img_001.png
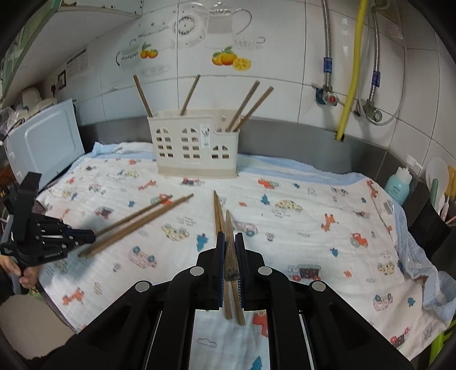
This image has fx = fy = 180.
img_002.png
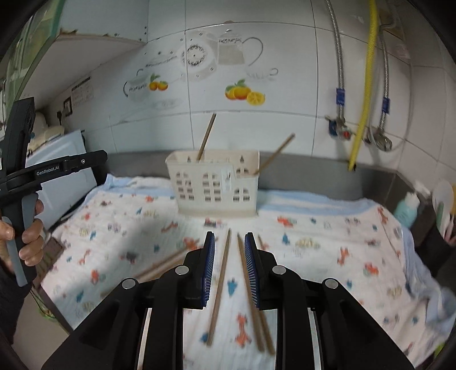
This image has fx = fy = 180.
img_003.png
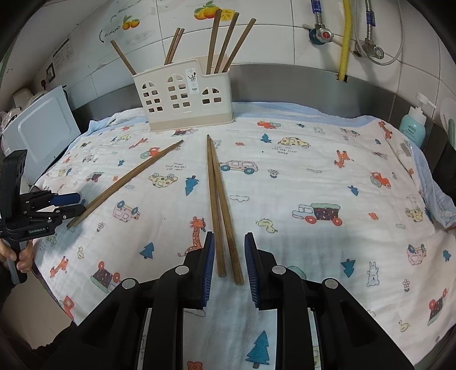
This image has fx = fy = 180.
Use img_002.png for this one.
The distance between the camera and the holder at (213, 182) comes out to 14.0in.
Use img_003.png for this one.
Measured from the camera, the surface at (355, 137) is 10.8in away.
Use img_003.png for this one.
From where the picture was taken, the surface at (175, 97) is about 11.6in away.
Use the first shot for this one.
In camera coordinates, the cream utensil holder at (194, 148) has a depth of 13.8in.
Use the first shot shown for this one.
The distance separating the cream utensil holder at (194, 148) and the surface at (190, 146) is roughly 0.4in.
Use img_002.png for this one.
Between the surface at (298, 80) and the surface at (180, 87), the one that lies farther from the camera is the surface at (180, 87).
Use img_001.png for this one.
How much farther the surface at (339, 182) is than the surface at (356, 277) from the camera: 7.7in.
